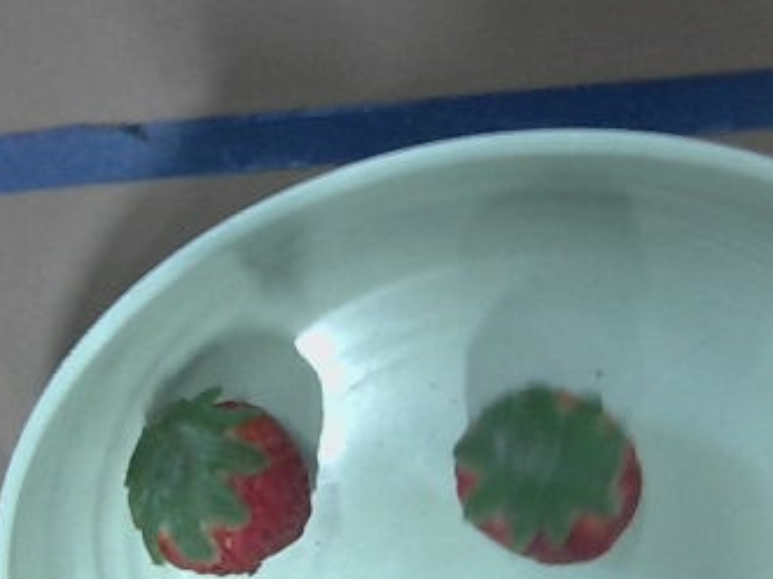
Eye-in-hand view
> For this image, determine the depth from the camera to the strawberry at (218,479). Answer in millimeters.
Around 181 mm.
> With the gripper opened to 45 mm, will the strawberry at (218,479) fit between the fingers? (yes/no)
Yes.
